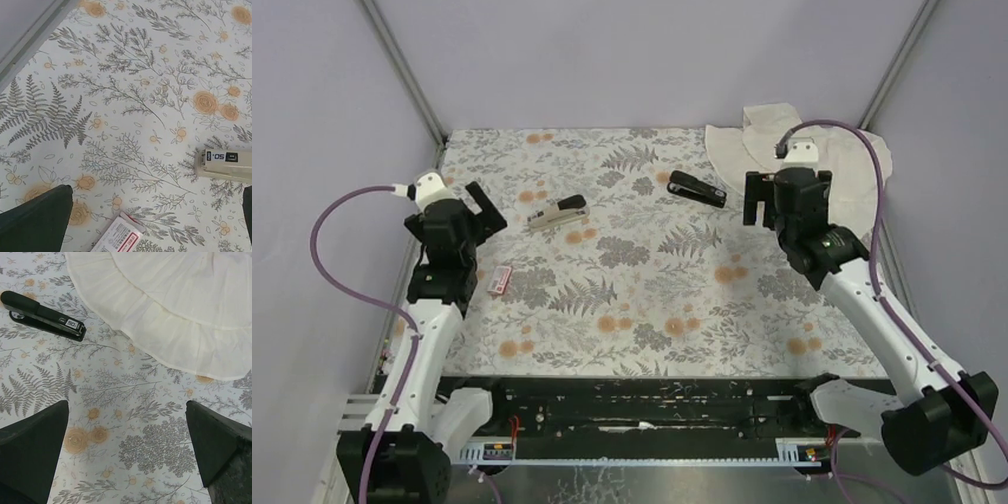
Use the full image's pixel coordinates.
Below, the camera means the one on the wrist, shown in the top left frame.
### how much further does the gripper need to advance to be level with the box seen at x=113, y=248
Roughly 4.2 centimeters ahead of the tips.

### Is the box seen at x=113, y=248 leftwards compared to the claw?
Yes

